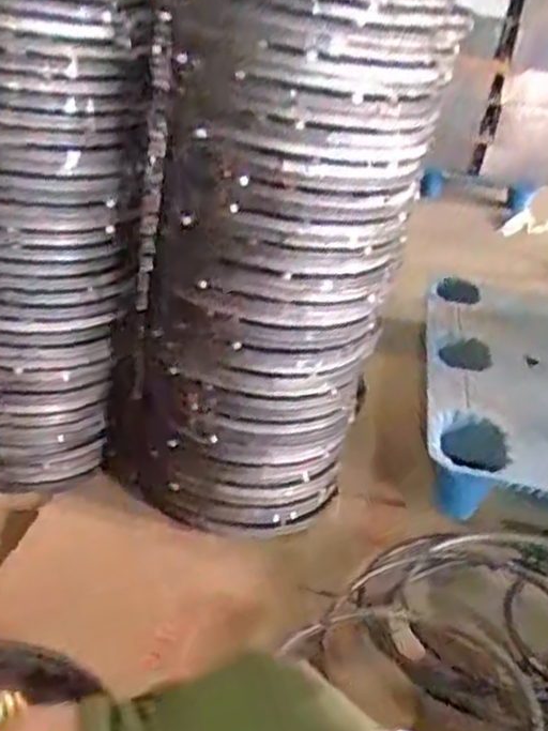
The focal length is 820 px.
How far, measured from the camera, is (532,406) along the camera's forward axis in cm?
221.7

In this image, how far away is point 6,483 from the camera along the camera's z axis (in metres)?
1.557

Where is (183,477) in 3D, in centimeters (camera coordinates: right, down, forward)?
(-16.8, 21.0, 150.6)

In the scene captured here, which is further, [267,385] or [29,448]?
[29,448]

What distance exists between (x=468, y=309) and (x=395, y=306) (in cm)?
22.1

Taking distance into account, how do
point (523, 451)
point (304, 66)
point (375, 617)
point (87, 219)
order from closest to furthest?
point (304, 66)
point (375, 617)
point (87, 219)
point (523, 451)

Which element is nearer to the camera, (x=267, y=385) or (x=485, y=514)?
(x=267, y=385)

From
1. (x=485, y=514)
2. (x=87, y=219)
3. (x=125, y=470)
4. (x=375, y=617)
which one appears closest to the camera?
(x=375, y=617)

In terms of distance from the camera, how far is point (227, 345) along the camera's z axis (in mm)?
1373

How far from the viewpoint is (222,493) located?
1.511m

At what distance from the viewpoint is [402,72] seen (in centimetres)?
124.2

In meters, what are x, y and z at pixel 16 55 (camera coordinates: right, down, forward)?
(-0.389, -0.461, 1.290)

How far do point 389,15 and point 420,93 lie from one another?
0.119 m

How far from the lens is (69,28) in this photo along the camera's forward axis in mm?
1308

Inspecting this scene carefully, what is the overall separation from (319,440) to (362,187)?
0.454 meters

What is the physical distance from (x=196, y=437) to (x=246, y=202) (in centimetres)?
43.7

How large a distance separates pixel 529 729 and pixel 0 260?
1114mm

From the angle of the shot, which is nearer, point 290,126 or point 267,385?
point 290,126

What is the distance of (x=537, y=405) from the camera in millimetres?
2233

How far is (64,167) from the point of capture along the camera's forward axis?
4.514 feet

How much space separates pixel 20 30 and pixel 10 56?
0.146 feet

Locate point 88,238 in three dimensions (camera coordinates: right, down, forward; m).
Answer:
(-0.316, -0.212, 1.419)

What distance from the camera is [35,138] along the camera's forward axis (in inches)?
52.92
